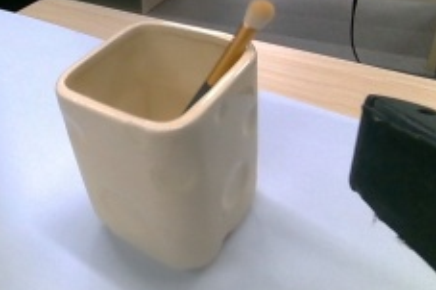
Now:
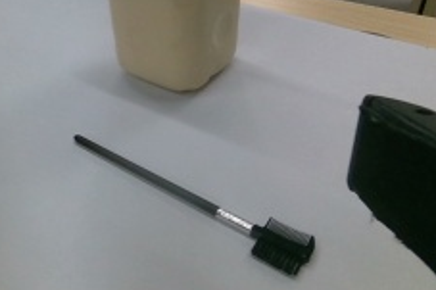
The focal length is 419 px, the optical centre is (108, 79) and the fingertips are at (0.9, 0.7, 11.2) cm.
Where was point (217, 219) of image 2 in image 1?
out of view
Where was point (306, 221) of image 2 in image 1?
out of view
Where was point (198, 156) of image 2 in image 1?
out of view
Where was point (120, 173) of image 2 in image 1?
out of view
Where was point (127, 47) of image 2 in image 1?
[104, 208]
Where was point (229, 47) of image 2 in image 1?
[246, 199]
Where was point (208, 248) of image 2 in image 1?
out of view
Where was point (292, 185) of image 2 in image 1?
out of view
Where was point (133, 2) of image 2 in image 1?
[103, 162]
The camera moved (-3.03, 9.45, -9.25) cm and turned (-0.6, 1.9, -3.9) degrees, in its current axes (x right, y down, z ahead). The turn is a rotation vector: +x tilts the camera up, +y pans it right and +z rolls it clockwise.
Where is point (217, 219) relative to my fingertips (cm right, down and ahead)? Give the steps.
Match in image 1: out of view, so can't triangulate
Depth by eye ~ 23.2 cm
Right of the camera = (x - centre x) * depth / focal length = (217 - 108) * 23.2 / 419 = 6.0 cm
Down from the camera = (y - centre y) * depth / focal length = (219 - 79) * 23.2 / 419 = 7.8 cm
Offset = (right, down, depth) - fingertips = (6.0, 7.8, 23.2) - (0.9, 0.7, 11.2) = (5.1, 7.1, 12.0) cm
Would the fingertips close on that exact spot? no
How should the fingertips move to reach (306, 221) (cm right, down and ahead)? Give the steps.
Match in image 1: out of view, so can't triangulate
Depth by eye ~ 22.3 cm
Right of the camera ~ 10.6 cm
Down from the camera ~ 7.7 cm
Offset = (right, down, depth) - fingertips = (10.6, 7.7, 22.3) - (0.9, 0.7, 11.2) = (9.7, 7.0, 11.1) cm
Would the fingertips close on that exact spot? no
